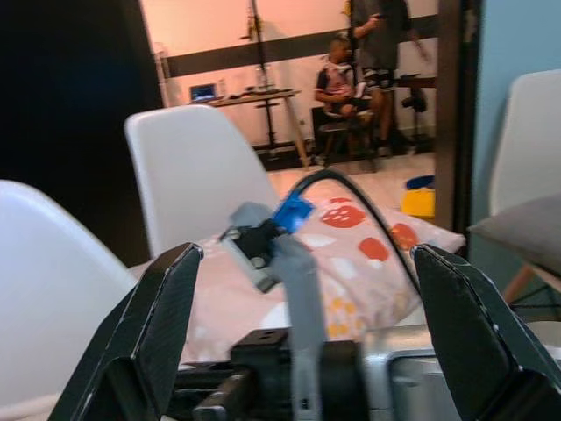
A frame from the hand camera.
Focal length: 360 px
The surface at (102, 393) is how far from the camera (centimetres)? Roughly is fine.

roughly 6cm

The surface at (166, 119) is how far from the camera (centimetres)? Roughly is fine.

roughly 83cm

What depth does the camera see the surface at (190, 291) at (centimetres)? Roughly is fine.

roughly 10cm

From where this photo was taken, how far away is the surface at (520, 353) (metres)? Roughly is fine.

roughly 0.07m

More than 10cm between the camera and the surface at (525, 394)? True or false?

false

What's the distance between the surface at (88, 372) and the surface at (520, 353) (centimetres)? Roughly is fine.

roughly 8cm

